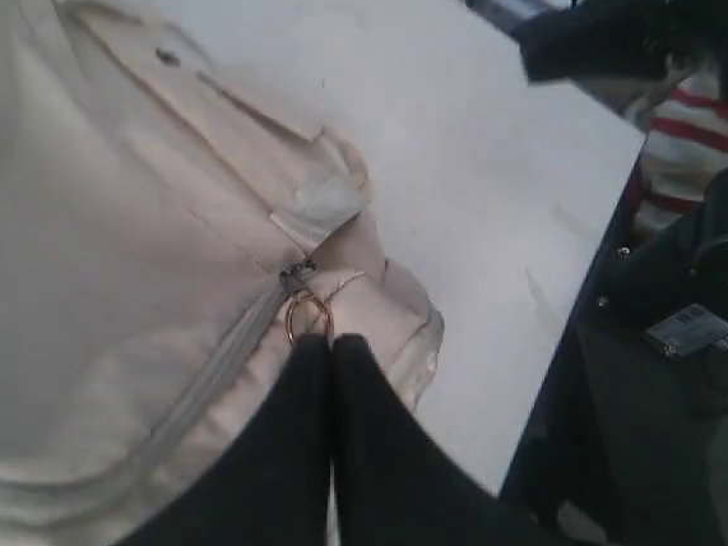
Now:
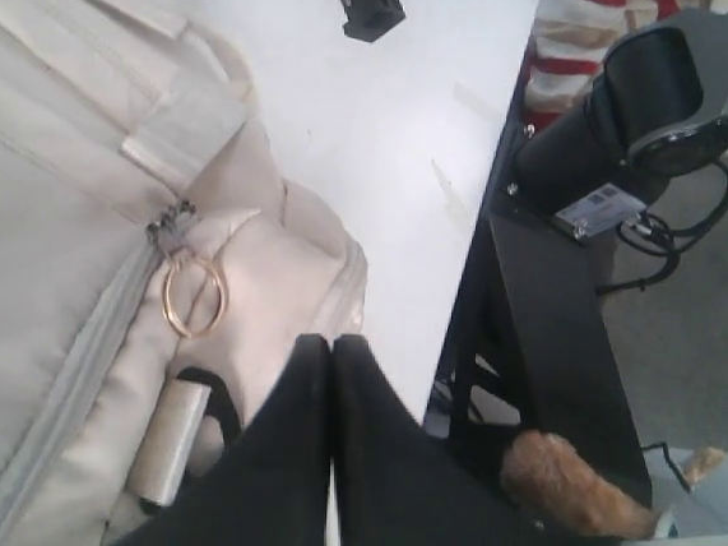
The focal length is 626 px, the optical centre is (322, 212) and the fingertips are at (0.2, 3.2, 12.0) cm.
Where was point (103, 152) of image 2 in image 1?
[256, 220]
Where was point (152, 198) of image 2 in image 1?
[287, 255]
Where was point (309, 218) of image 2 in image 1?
[402, 287]
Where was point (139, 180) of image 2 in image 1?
[279, 242]
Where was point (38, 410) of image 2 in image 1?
[198, 376]
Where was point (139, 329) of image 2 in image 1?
[267, 340]
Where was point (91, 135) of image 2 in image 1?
[248, 208]
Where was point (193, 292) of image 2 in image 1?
[308, 323]
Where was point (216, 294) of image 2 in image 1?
[324, 327]
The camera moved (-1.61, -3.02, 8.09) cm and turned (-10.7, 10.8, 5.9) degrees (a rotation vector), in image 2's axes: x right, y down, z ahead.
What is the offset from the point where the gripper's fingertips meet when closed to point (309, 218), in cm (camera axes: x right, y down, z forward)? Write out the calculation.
Same point in image 1: (402, 287)
Lens distortion: small
With the camera's turn undone = (402, 287) rotated by (10.7, -10.8, -5.9) degrees = (284, 167)
Shift in y = 167 - 218 = -51 px
Pixels from centre = 167 - 212 = -45 px
Depth = (focal length * move down - pixels from centre * move ahead) / shift = (626 * (-3.02) - (-45) * 8.09) / (-51) = (-1890.52 - (-364.05)) / (-51) = -1526.47 / (-51) = 29.9 cm
Right of the camera = (x - centre x) * depth / focal length = (309 - 322) * 29.9 / 626 = -0.6 cm
Down from the camera = (y - centre y) * depth / focal length = (218 - 212) * 29.9 / 626 = 0.3 cm
From the fingertips = (right, down, depth) - fingertips = (-0.6, 0.3, 29.9) - (0.2, 3.2, 12.0) = (-0.8, -2.9, 17.9) cm
Between the fingers? no
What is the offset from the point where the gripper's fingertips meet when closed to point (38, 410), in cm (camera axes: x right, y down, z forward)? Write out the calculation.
Same point in image 1: (198, 376)
Lens distortion: small
With the camera's turn undone = (198, 376) rotated by (10.7, -10.8, -5.9) degrees = (88, 279)
Shift in y = 279 - 410 = -131 px
Pixels from centre = 279 - 212 = 67 px
Depth = (focal length * move down - pixels from centre * move ahead) / shift = (626 * (-3.02) - 67 * 8.09) / (-131) = (-1890.52 - 542.03) / (-131) = -2432.55 / (-131) = 18.6 cm
Right of the camera = (x - centre x) * depth / focal length = (38 - 322) * 18.6 / 626 = -8.4 cm
Down from the camera = (y - centre y) * depth / focal length = (410 - 212) * 18.6 / 626 = 5.9 cm
From the fingertips = (right, down, depth) - fingertips = (-8.4, 5.9, 18.6) - (0.2, 3.2, 12.0) = (-8.6, 2.7, 6.6) cm
Between the fingers? no
